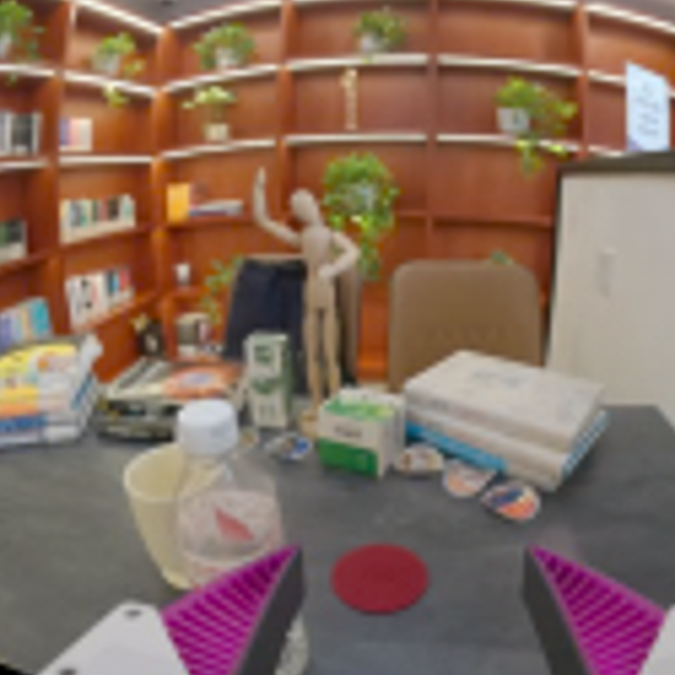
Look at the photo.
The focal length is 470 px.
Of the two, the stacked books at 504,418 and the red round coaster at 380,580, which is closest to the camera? The red round coaster is closer.
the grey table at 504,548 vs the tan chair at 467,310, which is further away The tan chair is farther.
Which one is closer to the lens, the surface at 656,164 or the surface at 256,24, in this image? The surface at 656,164 is nearer the lens.
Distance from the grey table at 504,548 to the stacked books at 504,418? My estimate is 0.161m.
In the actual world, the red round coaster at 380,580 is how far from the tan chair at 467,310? 0.916m
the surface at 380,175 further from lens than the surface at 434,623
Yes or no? Yes
